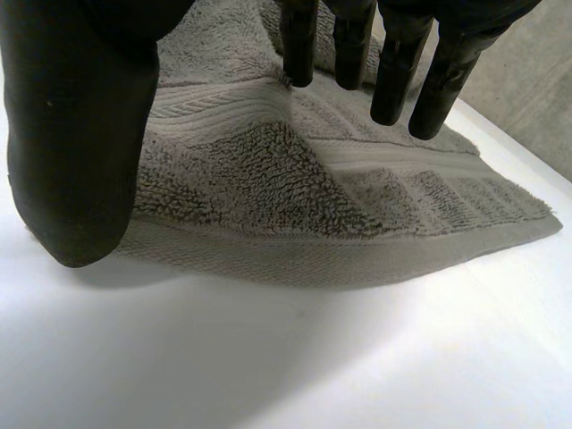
How far apart, point to point, are the surface at (528, 166) and the surface at (559, 79)? Reply in plain English. -> From the surface at (528, 166) to the surface at (559, 79) it is 169mm.
How far away does the surface at (519, 138) sit from the point where this was shot? Reply in plain English. -> The estimated depth of the surface at (519, 138) from the camera is 633mm.
how far away is the surface at (528, 166) from the camera in this shot
Reply in plain English. -> The range from the camera to the surface at (528, 166) is 556mm.
